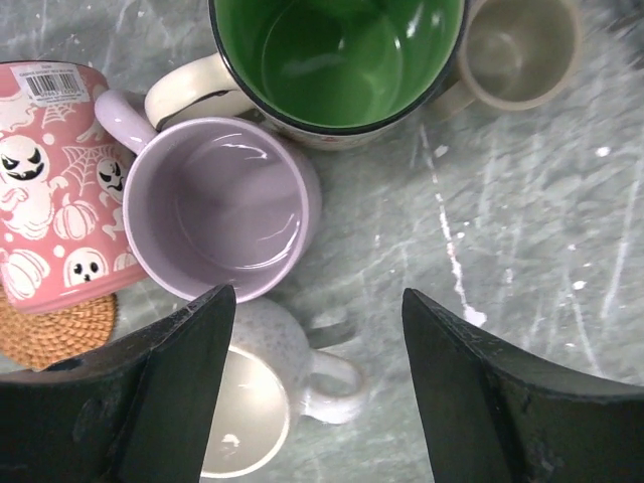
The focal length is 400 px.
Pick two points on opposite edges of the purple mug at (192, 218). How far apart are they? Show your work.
True span ≈ 8.7 cm
Endpoints: (175, 294), (217, 118)
Span in the image = √((217 − 175)² + (294 − 118)²) = 181 px
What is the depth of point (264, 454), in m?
0.211
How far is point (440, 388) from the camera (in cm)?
10.8
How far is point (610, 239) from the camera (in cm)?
27.8
